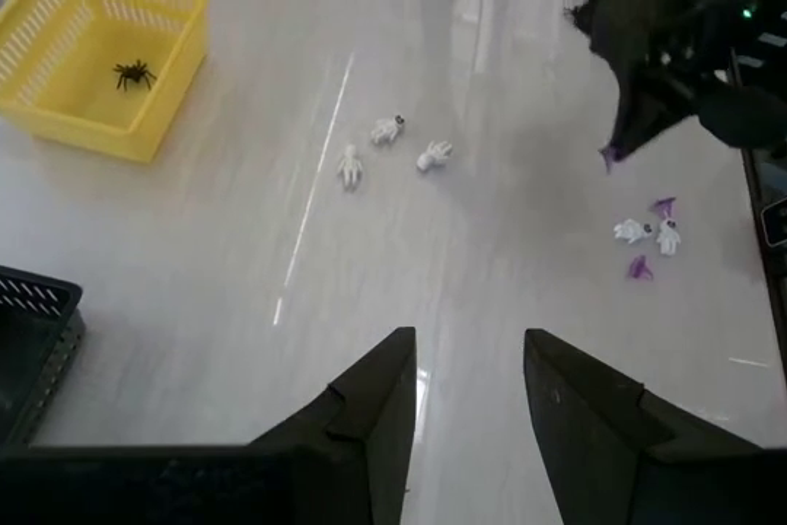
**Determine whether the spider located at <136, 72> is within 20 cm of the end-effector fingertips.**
no

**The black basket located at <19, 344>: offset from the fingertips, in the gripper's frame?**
26.6 cm to the left; 8.9 cm down; 15.9 cm forward

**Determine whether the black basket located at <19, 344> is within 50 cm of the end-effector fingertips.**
yes

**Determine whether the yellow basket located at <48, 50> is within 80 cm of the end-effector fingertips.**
yes

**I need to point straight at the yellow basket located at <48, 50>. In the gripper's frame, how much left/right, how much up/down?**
29.8 cm to the left; 8.9 cm up

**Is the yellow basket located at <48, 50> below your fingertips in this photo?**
no

